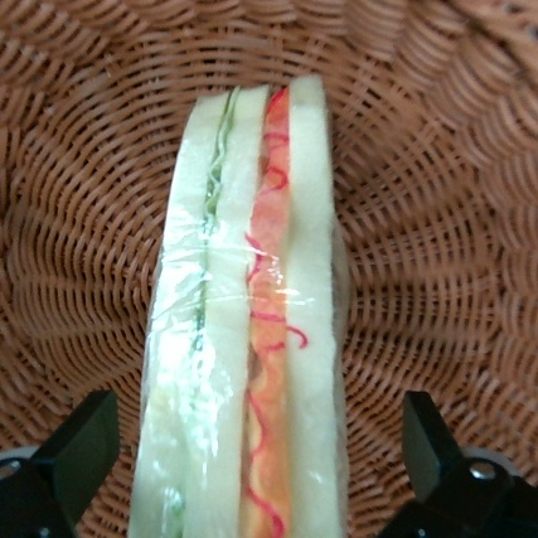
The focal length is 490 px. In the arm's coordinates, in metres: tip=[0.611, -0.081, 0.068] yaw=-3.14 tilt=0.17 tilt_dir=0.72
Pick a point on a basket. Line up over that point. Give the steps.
Basket: pixel (498, 185)
Going straight down, the gripper lands at: (264, 398)
Error right in the picture ≈ 0.080 m
Error up in the picture ≈ 0.065 m
Picture right, in the arm's axes = (cos(yaw), sin(yaw)) = (cos(-3.14), sin(-3.14)) = (-1.000, -0.002)
Picture up, in the arm's axes = (-sin(yaw), cos(yaw)) = (0.002, -1.000)
Move = error right × picture right + error up × picture up = 0.080 × (-1.000, -0.002) + 0.065 × (0.002, -1.000) = (-0.080, -0.065) m
Goal = tip + move = (0.611, -0.081) + (-0.080, -0.065) = (0.531, -0.146) m
Distance to move = √((-0.080)² + (-0.065)²) = 0.103 m
Already lined up (within 0.02 m)? 0.103 ≥ 0.02, so no
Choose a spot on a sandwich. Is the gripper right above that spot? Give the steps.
Sandwich: pixel (247, 349)
Going straight down, the gripper lands at: (264, 398)
Error right in the picture ≈ 0.003 m
Error up in the picture ≈ 0.035 m
Picture right, in the arm's axes = (cos(yaw), sin(yaw)) = (cos(-3.14), sin(-3.14)) = (-1.000, -0.002)
Picture up, in the arm's axes = (-sin(yaw), cos(yaw)) = (0.002, -1.000)
Move = error right × picture right + error up × picture up = 0.003 × (-1.000, -0.002) + 0.035 × (0.002, -1.000) = (-0.003, -0.035) m
Goal = tip + move = (0.611, -0.081) + (-0.003, -0.035) = (0.608, -0.116) m
Distance to move = √((-0.003)² + (-0.035)²) = 0.035 m
Lined up (within 0.02 m)? 0.035 ≥ 0.02, so no
